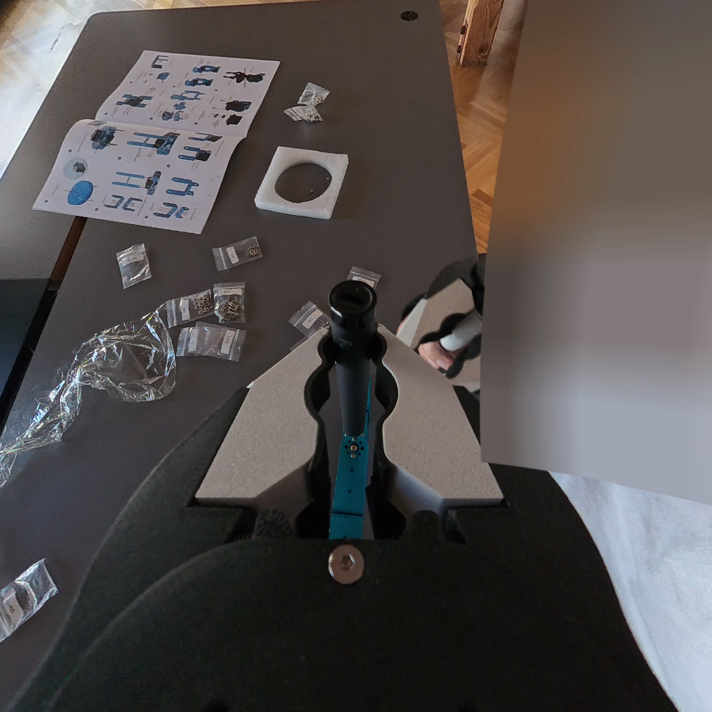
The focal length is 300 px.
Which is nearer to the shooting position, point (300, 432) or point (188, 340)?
point (300, 432)

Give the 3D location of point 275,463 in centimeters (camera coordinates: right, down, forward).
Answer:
(-1.9, 2.6, 7.1)

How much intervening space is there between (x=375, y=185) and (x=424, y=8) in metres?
0.493

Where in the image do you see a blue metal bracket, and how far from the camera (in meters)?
(348, 485), 0.252 meters

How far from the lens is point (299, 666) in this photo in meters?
0.040

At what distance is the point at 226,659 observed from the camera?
4.1 centimetres

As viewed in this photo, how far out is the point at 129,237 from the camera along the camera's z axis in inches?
17.38

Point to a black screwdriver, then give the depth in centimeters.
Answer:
(352,369), 13.3 centimeters

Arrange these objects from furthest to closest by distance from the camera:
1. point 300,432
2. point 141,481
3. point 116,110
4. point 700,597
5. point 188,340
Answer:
point 116,110, point 188,340, point 141,481, point 700,597, point 300,432

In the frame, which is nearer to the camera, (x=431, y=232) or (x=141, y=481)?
(x=141, y=481)

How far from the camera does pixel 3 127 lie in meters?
2.119

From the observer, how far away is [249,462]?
0.072 m

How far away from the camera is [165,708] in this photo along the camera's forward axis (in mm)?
37

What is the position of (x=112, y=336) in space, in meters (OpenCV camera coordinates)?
(-0.308, -0.025, 0.378)

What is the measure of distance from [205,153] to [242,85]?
19.2cm

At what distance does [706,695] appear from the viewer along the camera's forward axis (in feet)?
0.542

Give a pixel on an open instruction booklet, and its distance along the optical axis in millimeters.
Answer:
(154, 142), 488 millimeters

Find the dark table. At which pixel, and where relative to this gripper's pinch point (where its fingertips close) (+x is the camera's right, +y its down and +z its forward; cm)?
(346, 96), offset (-1.6, -44.7, 37.9)

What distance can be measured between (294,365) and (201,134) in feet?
1.939

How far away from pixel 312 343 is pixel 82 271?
493 millimetres

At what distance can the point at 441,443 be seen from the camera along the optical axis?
7.6cm
